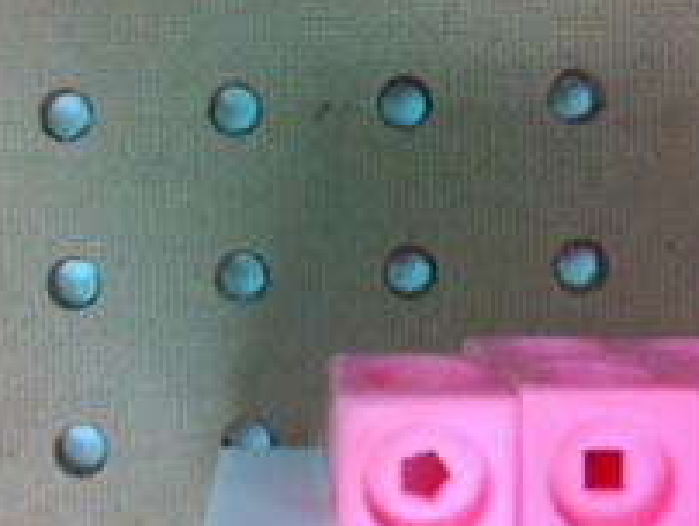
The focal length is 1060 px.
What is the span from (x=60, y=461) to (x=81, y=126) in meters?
0.049

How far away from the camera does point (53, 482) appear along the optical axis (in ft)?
0.513

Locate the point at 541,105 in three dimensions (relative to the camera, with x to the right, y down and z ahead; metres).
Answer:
(0.028, -0.023, 0.155)

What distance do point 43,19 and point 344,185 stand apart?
5.0 centimetres

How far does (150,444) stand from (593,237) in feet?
0.234

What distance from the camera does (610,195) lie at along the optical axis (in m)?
0.156

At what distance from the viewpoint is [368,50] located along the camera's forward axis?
153 millimetres

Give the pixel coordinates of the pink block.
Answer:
[596, 475]

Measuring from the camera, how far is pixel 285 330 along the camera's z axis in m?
0.156

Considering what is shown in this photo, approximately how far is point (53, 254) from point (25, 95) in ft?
0.077

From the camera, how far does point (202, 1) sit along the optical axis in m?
0.151

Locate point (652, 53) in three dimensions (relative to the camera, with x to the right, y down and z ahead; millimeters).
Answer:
(44, -30, 154)

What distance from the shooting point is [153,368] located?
0.155 m

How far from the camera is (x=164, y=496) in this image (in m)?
0.157

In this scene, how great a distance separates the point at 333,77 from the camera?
0.153 m
